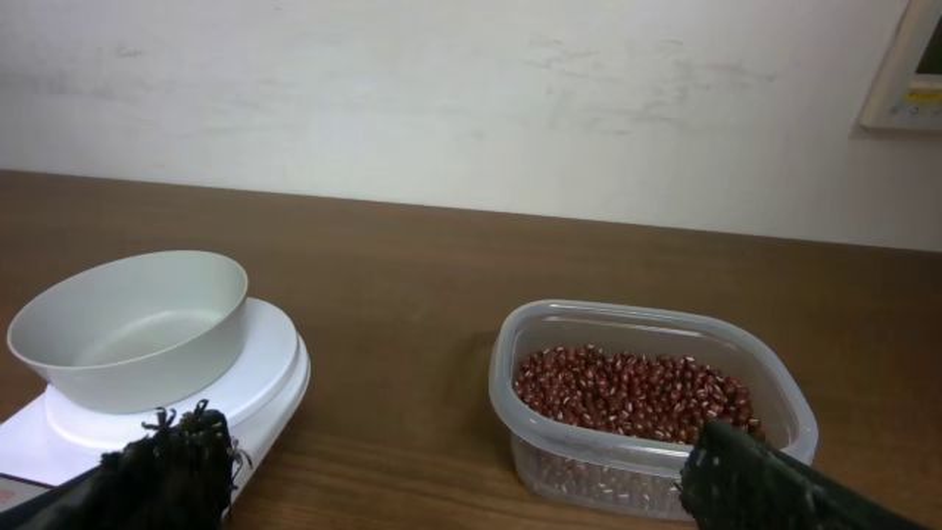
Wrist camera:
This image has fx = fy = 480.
<question>Work out how far left or right the bowl at (128, 333) is from the claw. Reply in plain English.</question>
<answer>Looks like 23.0 cm to the left.</answer>
<question>Tell me the along-axis distance from the gripper's tips to the bowl at (128, 333). Reply in plain English.</question>
<answer>Close to 19.8 cm.</answer>
